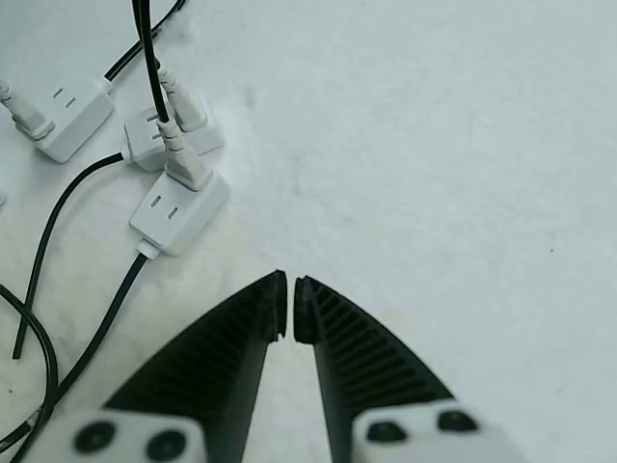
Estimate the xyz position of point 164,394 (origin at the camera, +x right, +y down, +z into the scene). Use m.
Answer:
(-0.027, 0.032, 0.084)

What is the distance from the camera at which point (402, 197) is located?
0.224m

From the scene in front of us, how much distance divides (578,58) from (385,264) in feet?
0.488

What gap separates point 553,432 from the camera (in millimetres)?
184

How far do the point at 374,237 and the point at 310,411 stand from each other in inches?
3.46

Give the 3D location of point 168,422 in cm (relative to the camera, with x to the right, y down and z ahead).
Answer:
(-2.3, 3.3, 7.5)

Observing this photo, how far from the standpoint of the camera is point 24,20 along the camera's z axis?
304 mm

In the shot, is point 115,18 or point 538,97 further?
point 115,18

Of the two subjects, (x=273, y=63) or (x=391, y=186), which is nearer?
(x=391, y=186)

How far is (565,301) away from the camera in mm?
197

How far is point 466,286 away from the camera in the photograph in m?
0.206

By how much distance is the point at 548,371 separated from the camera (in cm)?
19.1

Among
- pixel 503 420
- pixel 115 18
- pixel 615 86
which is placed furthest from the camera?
pixel 115 18

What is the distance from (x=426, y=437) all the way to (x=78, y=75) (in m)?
0.267

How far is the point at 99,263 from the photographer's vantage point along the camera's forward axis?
0.242m

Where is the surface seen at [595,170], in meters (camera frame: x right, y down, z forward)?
(0.140, -0.027, 0.211)

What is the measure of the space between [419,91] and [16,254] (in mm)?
245

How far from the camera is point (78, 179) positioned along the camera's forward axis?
0.252 m

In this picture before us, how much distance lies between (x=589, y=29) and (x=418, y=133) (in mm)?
107

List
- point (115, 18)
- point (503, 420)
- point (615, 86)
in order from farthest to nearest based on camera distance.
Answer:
point (115, 18) > point (615, 86) > point (503, 420)

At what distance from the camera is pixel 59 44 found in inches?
11.52

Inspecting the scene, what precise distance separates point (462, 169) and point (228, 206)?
12.4 cm

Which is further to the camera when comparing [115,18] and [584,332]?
[115,18]
